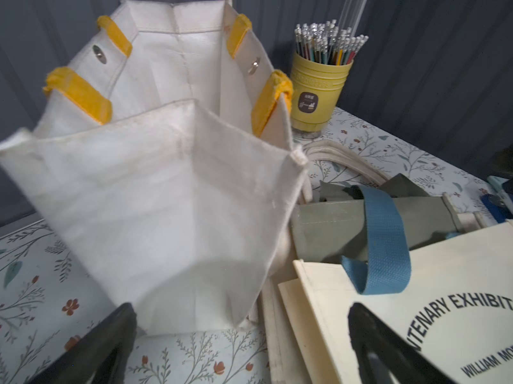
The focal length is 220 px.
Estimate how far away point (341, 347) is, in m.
0.17
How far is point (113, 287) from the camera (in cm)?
14.7
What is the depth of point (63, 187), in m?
0.09
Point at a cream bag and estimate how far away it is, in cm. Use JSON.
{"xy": [143, 165], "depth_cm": 10.8}
